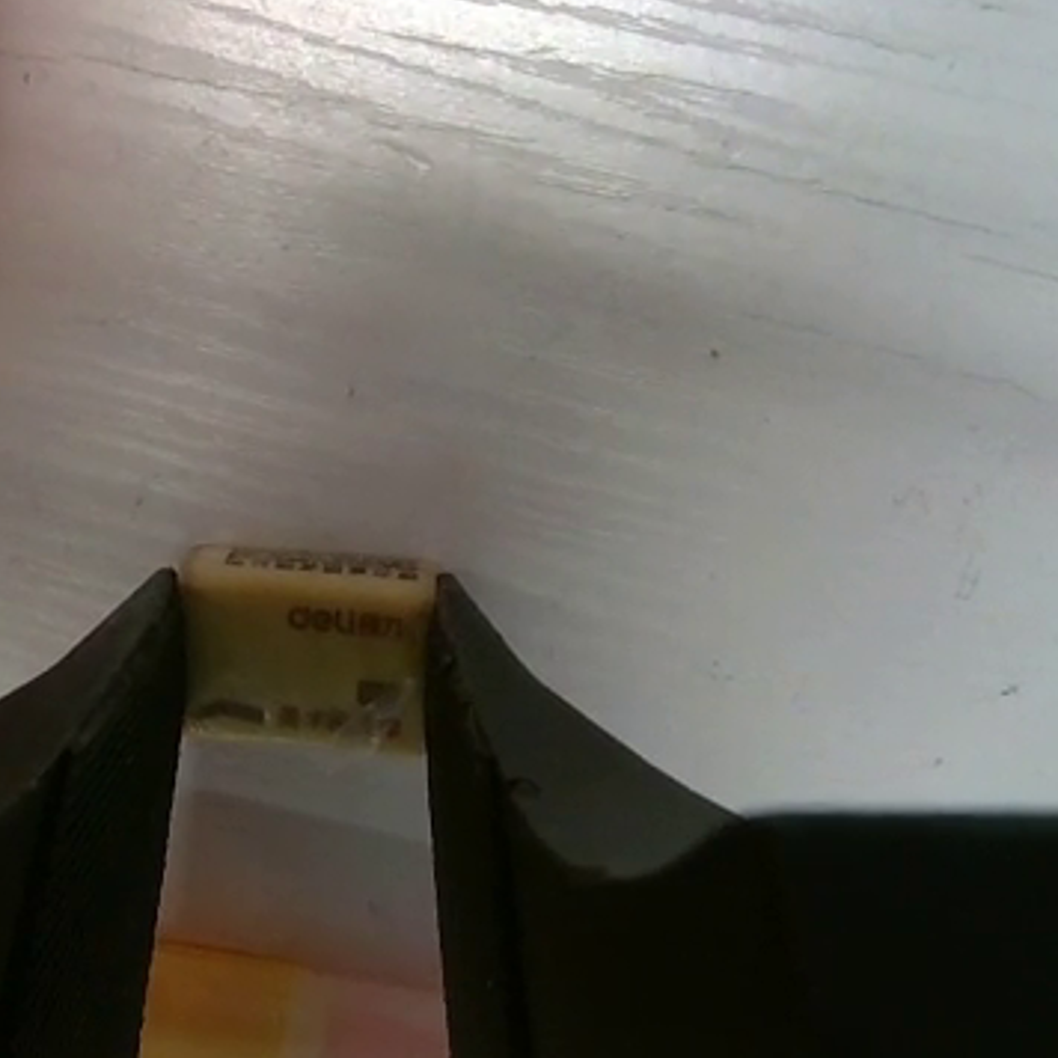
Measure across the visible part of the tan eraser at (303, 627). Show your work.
Physical size ~ 2.3 cm
Endpoints: (295, 741), (309, 558)
Size in pixels = sqrt((309 - 295)**2 + (741 - 558)**2) = 184 px
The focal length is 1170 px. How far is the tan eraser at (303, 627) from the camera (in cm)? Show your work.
Depth = focal length * physical size / size in pixels = 1170 * 2.3 / 184 = 14.6 cm
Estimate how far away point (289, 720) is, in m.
0.145
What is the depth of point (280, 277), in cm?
13.9
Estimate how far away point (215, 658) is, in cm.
14.4
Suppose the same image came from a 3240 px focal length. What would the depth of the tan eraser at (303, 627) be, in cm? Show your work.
Depth = focal length * physical size / size in pixels = 3240 * 2.3 / 184 = 40.5 cm
